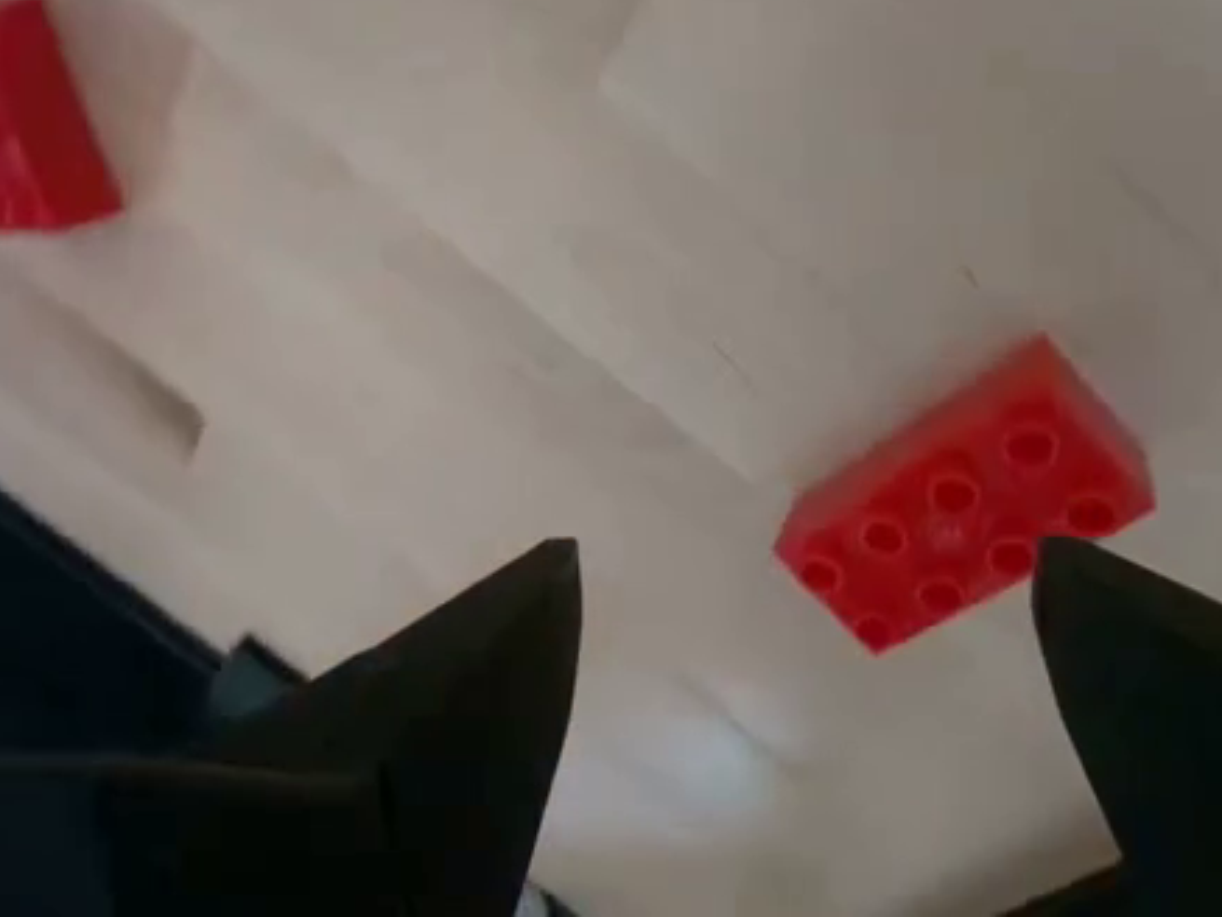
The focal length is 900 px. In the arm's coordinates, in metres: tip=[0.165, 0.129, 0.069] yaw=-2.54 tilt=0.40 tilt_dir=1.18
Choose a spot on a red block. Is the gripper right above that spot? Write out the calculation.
Red block: at (1013, 468)
Spot straight below the gripper: (903, 326)
Gap right in the image ≈ 0.022 m
Gap up in the image ≈ -0.012 m
Image right, in the arm's axes = (cos(yaw), sin(yaw)) = (cos(-2.54), sin(-2.54)) = (-0.824, -0.566)
Image up, in the arm's axes = (-sin(yaw), cos(yaw)) = (0.566, -0.824)
Move = gap right · image right + gap up · image up = 0.022 · (-0.824, -0.566) + (-0.012) · (0.566, -0.824) = (-0.025, -0.003) m
New position = tip + move = (0.165, 0.129) + (-0.025, -0.003) = (0.140, 0.126) m
Length of the move = √((-0.025)² + (-0.003)²) = 0.025 m
Lined up (within 0.02 m)? 0.025 ≥ 0.02, so no
